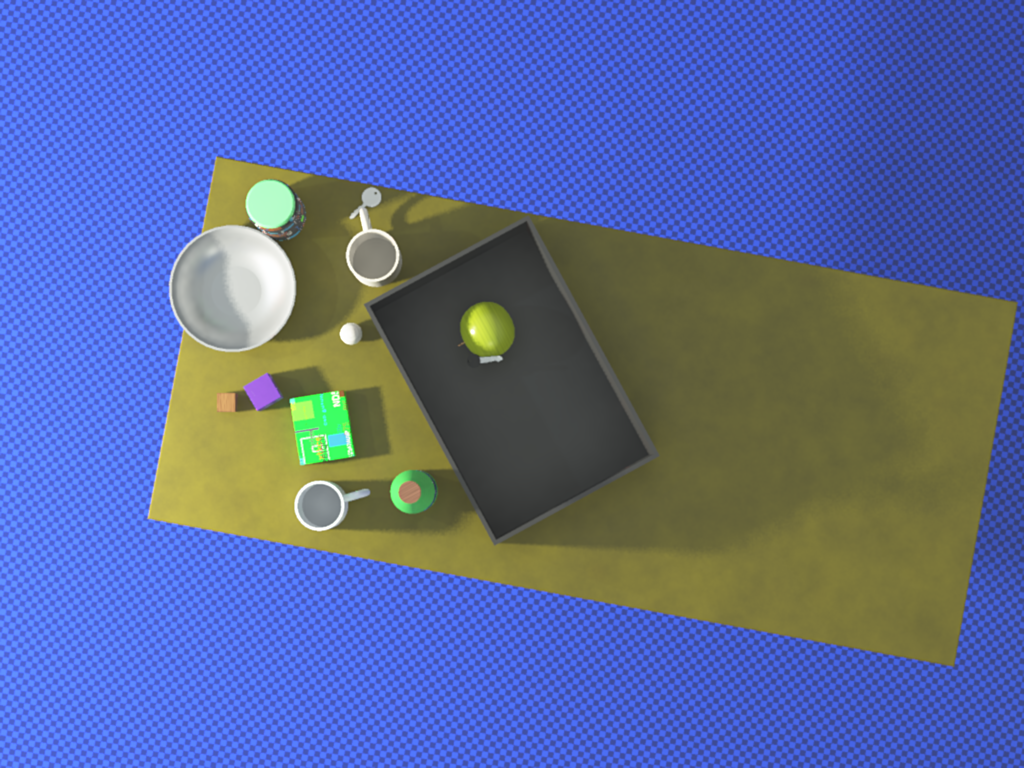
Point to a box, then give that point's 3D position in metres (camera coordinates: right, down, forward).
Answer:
(322, 427), at (-0.270, 0.062, 3.239)

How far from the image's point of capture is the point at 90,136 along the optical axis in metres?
4.085

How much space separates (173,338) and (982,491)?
1.533 metres

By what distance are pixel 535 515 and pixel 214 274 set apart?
0.577 metres

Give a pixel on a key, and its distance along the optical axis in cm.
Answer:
[479,360], 321.4 cm

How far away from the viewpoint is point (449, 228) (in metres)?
3.277

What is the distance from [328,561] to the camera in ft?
13.303

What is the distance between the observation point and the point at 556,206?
4.080m

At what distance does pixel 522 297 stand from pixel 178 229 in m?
1.026

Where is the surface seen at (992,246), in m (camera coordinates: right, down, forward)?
(0.861, -0.246, 4.076)

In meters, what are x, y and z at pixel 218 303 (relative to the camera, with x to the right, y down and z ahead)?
(-0.422, -0.116, 3.269)

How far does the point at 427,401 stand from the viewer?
3.264m

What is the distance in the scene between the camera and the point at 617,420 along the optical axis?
3263 mm

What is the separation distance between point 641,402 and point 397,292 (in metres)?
0.390

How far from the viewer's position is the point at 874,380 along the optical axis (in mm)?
3268

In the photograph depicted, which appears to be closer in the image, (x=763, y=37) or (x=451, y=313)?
(x=451, y=313)

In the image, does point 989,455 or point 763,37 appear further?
point 763,37

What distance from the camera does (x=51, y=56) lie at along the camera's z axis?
409.1 centimetres
